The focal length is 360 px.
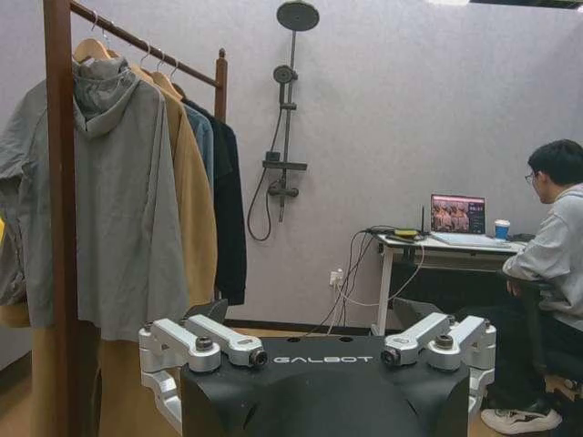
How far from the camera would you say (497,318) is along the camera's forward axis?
153.8 centimetres

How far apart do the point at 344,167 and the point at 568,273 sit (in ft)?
4.370

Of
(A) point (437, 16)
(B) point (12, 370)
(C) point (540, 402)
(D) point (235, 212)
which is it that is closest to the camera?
(D) point (235, 212)

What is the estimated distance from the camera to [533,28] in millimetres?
2219

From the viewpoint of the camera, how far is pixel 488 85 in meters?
2.261

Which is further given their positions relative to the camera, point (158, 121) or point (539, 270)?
point (539, 270)

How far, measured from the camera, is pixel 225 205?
1.188 metres

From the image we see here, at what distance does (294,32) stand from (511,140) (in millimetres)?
1540

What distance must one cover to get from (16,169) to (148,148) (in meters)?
0.347

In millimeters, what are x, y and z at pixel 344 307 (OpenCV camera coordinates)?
(343, 562, 2408)

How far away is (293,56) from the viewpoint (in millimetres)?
2197

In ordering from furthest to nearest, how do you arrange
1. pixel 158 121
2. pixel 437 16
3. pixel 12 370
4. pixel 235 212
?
1. pixel 437 16
2. pixel 12 370
3. pixel 235 212
4. pixel 158 121

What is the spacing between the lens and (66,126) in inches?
32.15

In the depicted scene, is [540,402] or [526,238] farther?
[526,238]

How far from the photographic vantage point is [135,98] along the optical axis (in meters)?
0.852

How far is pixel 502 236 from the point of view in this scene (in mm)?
2180

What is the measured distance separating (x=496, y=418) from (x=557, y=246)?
79.4 cm

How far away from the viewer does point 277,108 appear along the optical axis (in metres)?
2.280

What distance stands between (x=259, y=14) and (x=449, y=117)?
4.469 feet

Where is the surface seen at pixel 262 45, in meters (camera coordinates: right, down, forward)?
(-0.192, -1.108, 2.234)

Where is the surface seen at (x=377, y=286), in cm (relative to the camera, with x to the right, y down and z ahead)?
(55.8, 41.9, 238.8)

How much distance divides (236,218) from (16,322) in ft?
2.238

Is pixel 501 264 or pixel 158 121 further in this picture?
pixel 501 264
